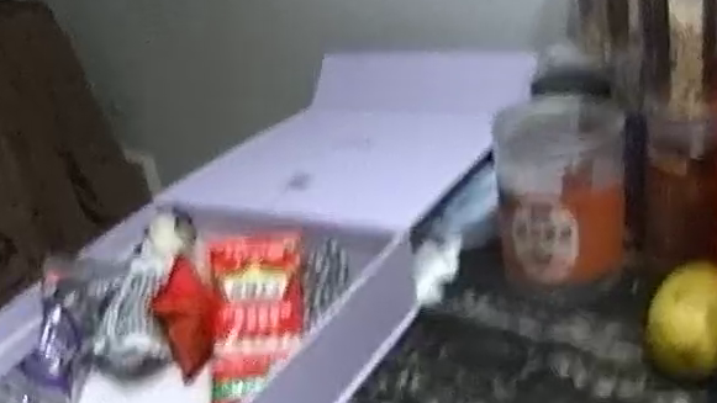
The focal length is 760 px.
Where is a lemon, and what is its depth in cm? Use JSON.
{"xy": [689, 325], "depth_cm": 38.6}
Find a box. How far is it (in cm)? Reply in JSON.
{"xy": [388, 132], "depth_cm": 62.3}
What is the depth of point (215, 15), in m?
0.852
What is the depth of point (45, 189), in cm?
91.3
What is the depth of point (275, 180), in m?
0.549
